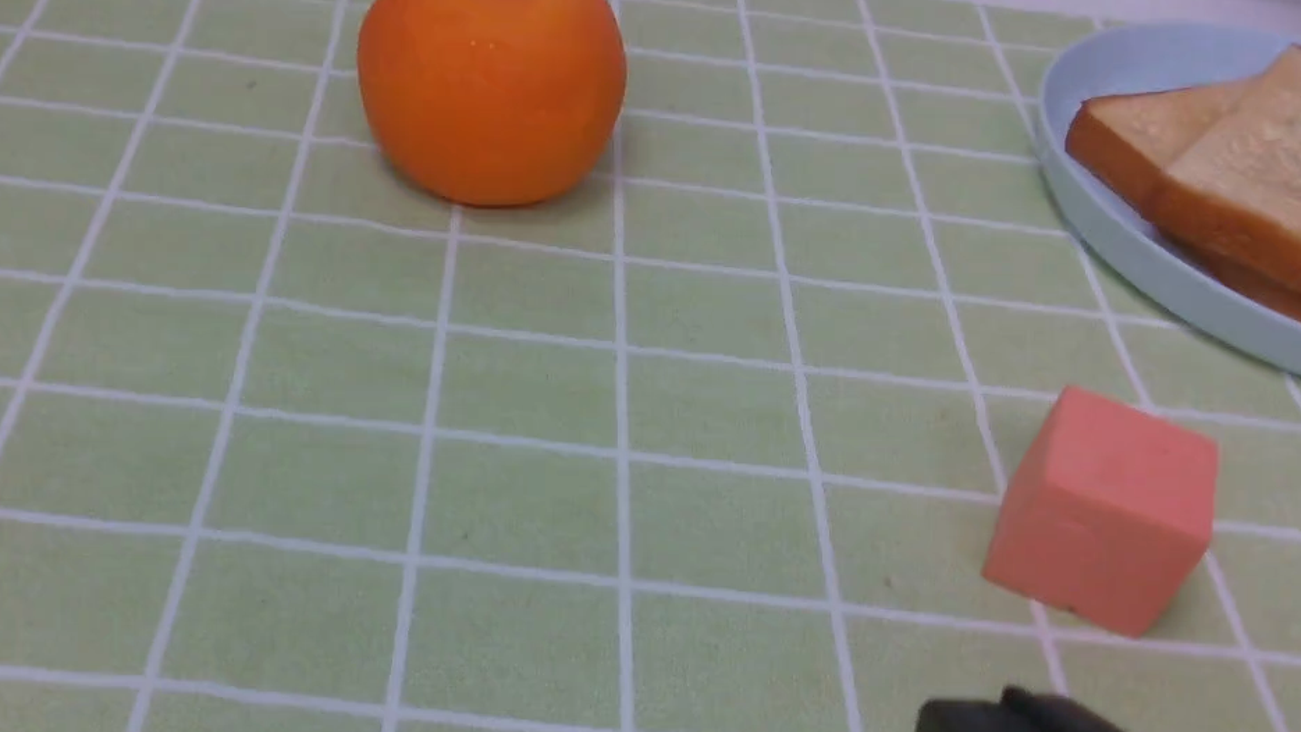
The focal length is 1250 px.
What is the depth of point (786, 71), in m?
0.441
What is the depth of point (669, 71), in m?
0.431
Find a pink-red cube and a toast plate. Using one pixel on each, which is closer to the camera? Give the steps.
Pink-red cube: pixel (1106, 510), depth ~ 25.8 cm
Toast plate: pixel (1106, 226), depth ~ 36.7 cm
Compare the depths: 25.8 < 36.7
Answer: pink-red cube
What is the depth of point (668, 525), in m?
0.284
